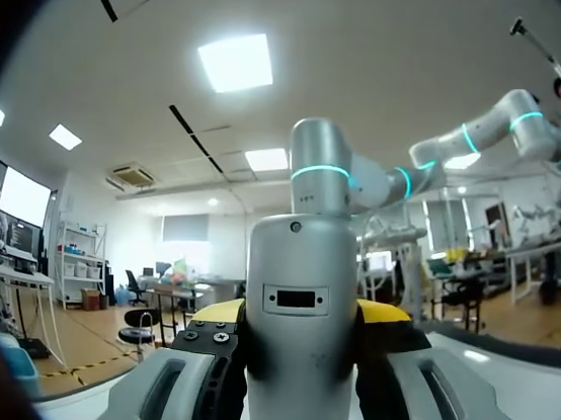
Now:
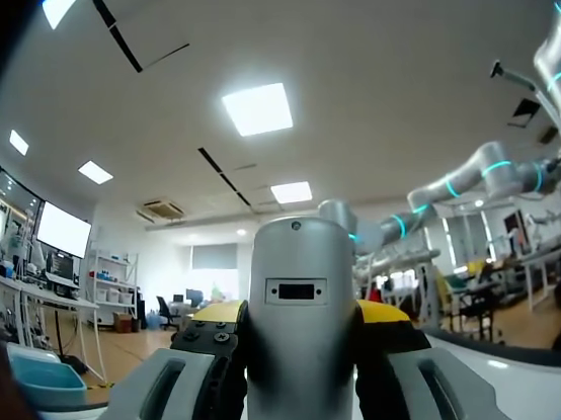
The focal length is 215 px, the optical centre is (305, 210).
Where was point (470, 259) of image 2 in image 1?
[451, 245]
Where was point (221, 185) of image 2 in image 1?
[192, 149]
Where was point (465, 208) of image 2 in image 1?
[448, 193]
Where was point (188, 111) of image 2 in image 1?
[161, 64]
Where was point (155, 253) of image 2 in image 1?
[125, 224]
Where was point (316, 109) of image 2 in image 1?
[300, 67]
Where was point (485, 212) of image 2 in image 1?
[466, 200]
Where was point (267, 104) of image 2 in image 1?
[247, 58]
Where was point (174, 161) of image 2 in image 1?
[144, 121]
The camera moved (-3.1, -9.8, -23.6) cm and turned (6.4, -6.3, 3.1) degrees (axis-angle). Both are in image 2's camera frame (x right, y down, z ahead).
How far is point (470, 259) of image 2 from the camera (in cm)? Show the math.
Match in image 1: (451, 245)
Lens distortion: too large to triangulate
Estimated depth ≈ 350.2 cm
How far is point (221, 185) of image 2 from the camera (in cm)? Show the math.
Match in image 1: (192, 149)
Lens distortion: too large to triangulate
Estimated depth ≈ 316.4 cm
